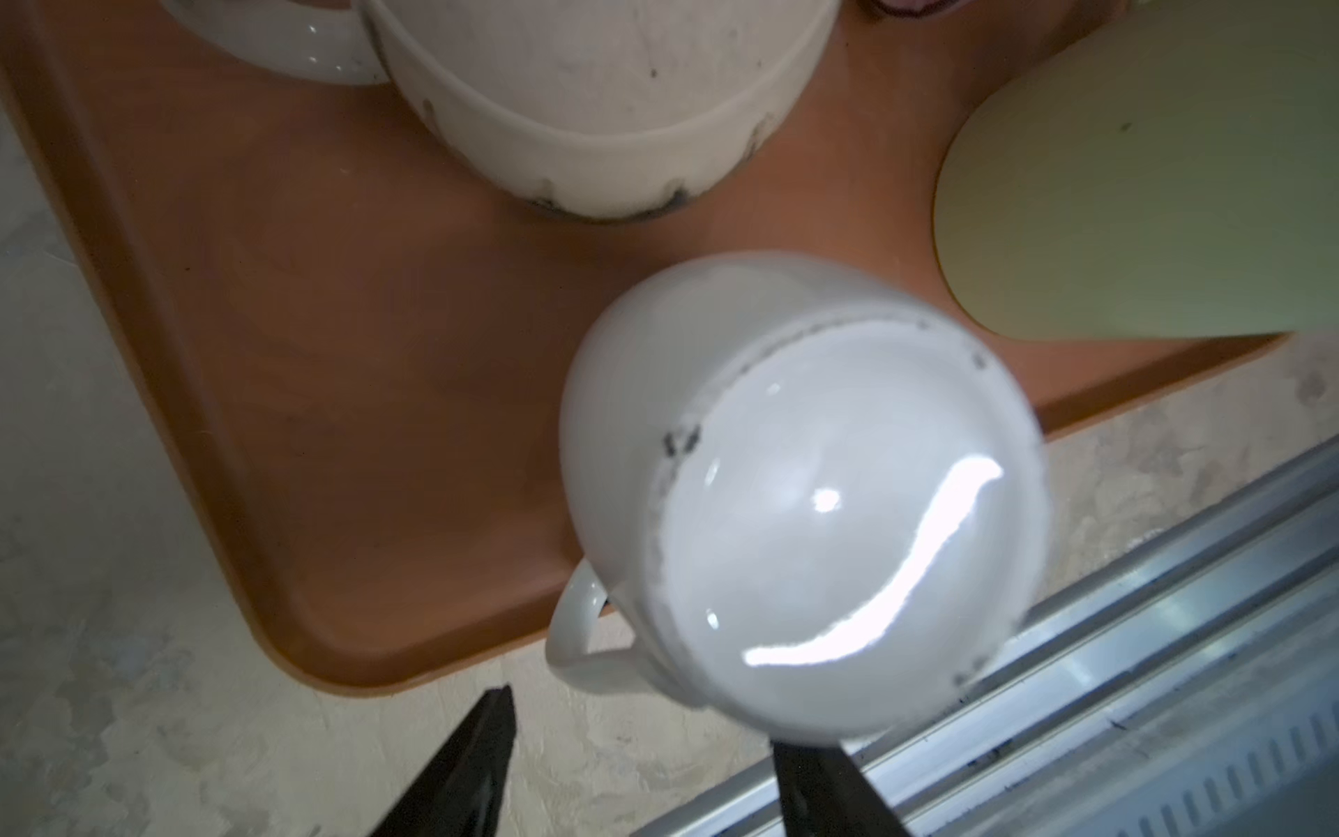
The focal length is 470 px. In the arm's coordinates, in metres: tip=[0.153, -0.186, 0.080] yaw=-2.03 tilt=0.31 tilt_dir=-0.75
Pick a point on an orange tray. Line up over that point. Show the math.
Orange tray: at (351, 309)
Spot straight below the gripper: (620, 525)
Offset right in the picture ≈ -0.082 m
Offset up in the picture ≈ 0.069 m
Picture right, in the arm's axes = (cos(yaw), sin(yaw)) = (cos(-2.03), sin(-2.03)) = (-0.443, -0.896)
Picture up, in the arm's axes = (-sin(yaw), cos(yaw)) = (0.896, -0.443)
Move = offset right × picture right + offset up × picture up = -0.082 × (-0.443, -0.896) + 0.069 × (0.896, -0.443) = (0.098, 0.043) m
New position = tip + move = (0.153, -0.186) + (0.098, 0.043) = (0.251, -0.143) m
Length of the move = √(0.098² + 0.043²) = 0.107 m
Lined up to begin with (within 0.02 m)? 0.107 ≥ 0.02, so no
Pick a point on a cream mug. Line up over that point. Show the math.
Cream mug: at (602, 102)
Spot straight below the gripper: (620, 525)
Offset right in the picture ≈ -0.006 m
Offset up in the picture ≈ 0.098 m
Picture right, in the arm's axes = (cos(yaw), sin(yaw)) = (cos(-2.03), sin(-2.03)) = (-0.443, -0.896)
Picture up, in the arm's axes = (-sin(yaw), cos(yaw)) = (0.896, -0.443)
Move = offset right × picture right + offset up × picture up = -0.006 × (-0.443, -0.896) + 0.098 × (0.896, -0.443) = (0.090, -0.038) m
New position = tip + move = (0.153, -0.186) + (0.090, -0.038) = (0.243, -0.224) m
Length of the move = √(0.090² + (-0.038)²) = 0.098 m
Lined up to begin with (within 0.02 m)? 0.098 ≥ 0.02, so no
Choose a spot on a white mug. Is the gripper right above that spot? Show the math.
White mug: at (802, 440)
Spot straight below the gripper: (620, 525)
Offset right in the picture ≈ 0.016 m
Offset up in the picture ≈ 0.054 m
Picture right, in the arm's axes = (cos(yaw), sin(yaw)) = (cos(-2.03), sin(-2.03)) = (-0.443, -0.896)
Picture up, in the arm's axes = (-sin(yaw), cos(yaw)) = (0.896, -0.443)
Move = offset right × picture right + offset up × picture up = 0.016 × (-0.443, -0.896) + 0.054 × (0.896, -0.443) = (0.041, -0.038) m
New position = tip + move = (0.153, -0.186) + (0.041, -0.038) = (0.194, -0.224) m
Length of the move = √(0.041² + (-0.038)²) = 0.056 m
Lined up (within 0.02 m)? 0.056 ≥ 0.02, so no
